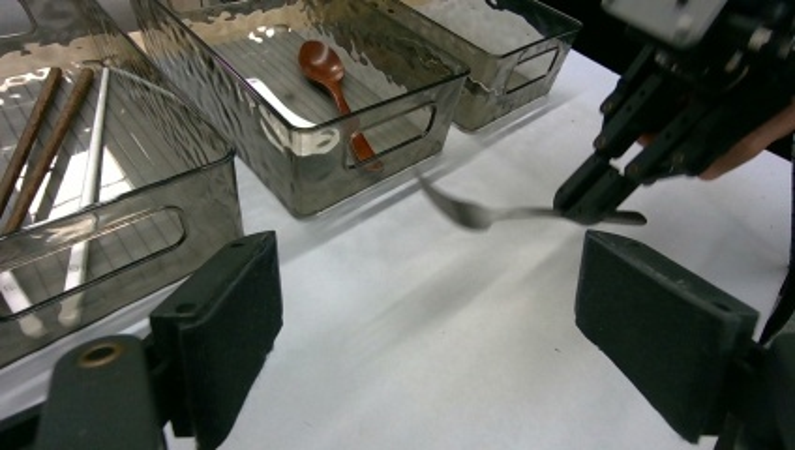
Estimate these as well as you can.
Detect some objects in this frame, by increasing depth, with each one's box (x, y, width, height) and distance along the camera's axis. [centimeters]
1. gray transparent plastic bin: [0, 0, 242, 368]; 19.1 cm
2. silver metal utensil: [58, 68, 53, 258]; 19.3 cm
3. brown wooden chopstick: [4, 69, 90, 163]; 25.9 cm
4. brown wooden chopstick: [0, 68, 62, 148]; 32.1 cm
5. gray transparent plastic bin: [386, 0, 195, 131]; 33.5 cm
6. brown wooden spoon: [298, 41, 84, 130]; 37.6 cm
7. gray transparent plastic bin: [133, 0, 336, 218]; 38.8 cm

